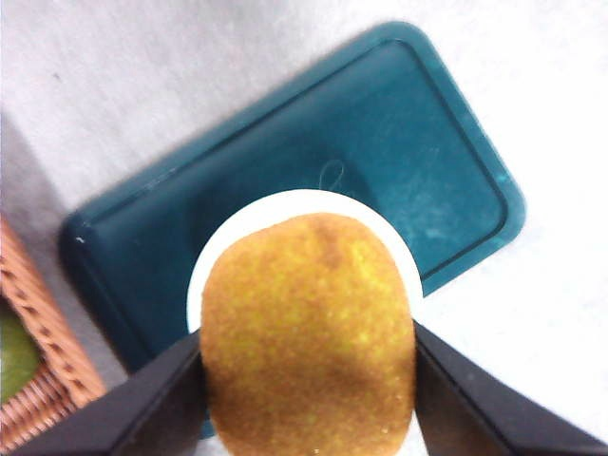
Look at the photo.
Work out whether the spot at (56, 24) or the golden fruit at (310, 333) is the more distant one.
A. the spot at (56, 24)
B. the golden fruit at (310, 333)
A
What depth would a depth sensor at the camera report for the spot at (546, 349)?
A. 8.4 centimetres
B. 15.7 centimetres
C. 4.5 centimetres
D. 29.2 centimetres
D
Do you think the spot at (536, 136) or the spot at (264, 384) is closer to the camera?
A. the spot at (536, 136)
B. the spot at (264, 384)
B
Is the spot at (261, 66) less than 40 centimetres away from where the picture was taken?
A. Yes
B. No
A
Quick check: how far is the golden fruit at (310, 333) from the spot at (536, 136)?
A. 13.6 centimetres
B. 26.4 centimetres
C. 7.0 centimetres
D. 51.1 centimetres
B
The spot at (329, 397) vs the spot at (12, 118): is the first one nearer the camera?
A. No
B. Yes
B
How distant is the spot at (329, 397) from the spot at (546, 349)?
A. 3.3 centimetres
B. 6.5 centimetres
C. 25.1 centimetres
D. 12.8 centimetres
C
